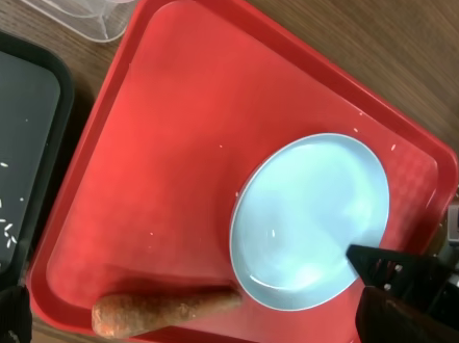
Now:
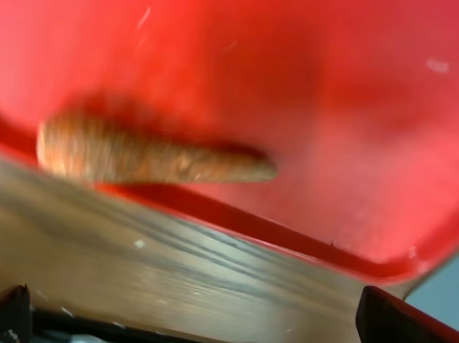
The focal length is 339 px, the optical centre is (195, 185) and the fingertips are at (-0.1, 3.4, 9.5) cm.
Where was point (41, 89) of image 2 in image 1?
[90, 284]
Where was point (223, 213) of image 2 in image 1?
[211, 339]
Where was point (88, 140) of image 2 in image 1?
[126, 311]
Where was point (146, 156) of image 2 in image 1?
[160, 311]
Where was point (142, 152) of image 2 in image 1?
[157, 309]
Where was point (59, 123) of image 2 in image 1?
[107, 305]
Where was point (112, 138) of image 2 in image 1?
[139, 306]
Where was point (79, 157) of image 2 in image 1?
[122, 324]
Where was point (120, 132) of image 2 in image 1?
[142, 300]
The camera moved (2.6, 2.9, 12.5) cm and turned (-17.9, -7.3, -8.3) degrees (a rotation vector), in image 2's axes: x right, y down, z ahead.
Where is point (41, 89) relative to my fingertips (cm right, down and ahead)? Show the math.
Match in image 1: (90, 284)
Lens distortion: small
With the camera's turn undone = (90, 284) rotated by (17.9, 7.3, 8.3) degrees = (134, 162)
Disparity in x = 134 − 41 = 93 px
Pixels from centre = 134 − 195 = -61 px
Depth = (focal length × move right − pixels from centre × move ahead) ÷ disparity = (339 × 2.6 − (-61) × 12.5) ÷ 93 = (881.4 − (-762.5)) ÷ 93 = 1643.9 ÷ 93 = 17.7 cm
Right of the camera = (x − centre x) × depth ÷ focal length = (41 − 195) × 17.7 ÷ 339 = -8.0 cm
Down from the camera = (y − centre y) × depth ÷ focal length = (89 − 185) × 17.7 ÷ 339 = -5.0 cm
Offset = (right, down, depth) − fingertips = (-8.0, -5.0, 17.7) − (-0.1, 3.4, 9.5) = (-7.9, -8.4, 8.2) cm
Between the fingers? no
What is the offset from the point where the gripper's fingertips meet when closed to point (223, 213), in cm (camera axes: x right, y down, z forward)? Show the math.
Match in image 1: (211, 339)
Lens distortion: small, but the shift is too small to rely on once the turn is undone
Depth ≈ 24.2 cm
Right of the camera = (x − centre x) × depth ÷ focal length = (223 − 195) × 24.2 ÷ 339 = 2.0 cm
Down from the camera = (y − centre y) × depth ÷ focal length = (213 − 185) × 24.2 ÷ 339 = 2.0 cm
Offset = (right, down, depth) − fingertips = (2.0, 2.0, 24.2) − (-0.1, 3.4, 9.5) = (2.1, -1.4, 14.7) cm
Between the fingers? no
